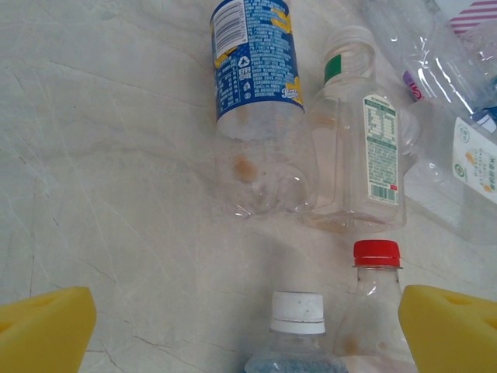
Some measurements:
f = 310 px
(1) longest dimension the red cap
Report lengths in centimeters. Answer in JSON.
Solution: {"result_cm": 2.9}
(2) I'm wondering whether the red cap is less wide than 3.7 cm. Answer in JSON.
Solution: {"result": true}
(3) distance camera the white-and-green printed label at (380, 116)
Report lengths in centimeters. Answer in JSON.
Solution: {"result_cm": 20.8}
